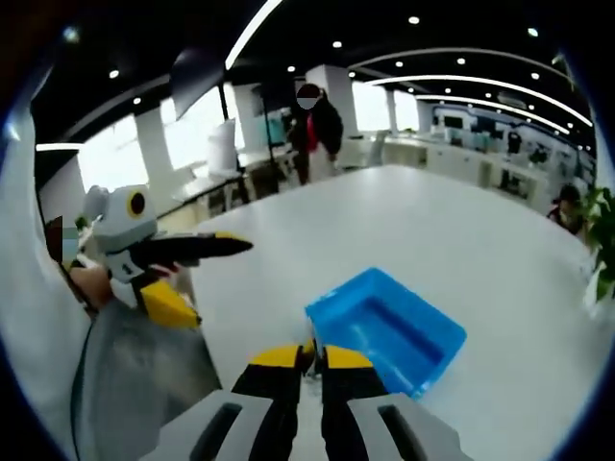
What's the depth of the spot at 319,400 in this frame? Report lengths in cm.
18.4 cm
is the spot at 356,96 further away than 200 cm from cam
Yes
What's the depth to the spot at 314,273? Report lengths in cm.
37.8 cm
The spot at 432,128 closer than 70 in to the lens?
No
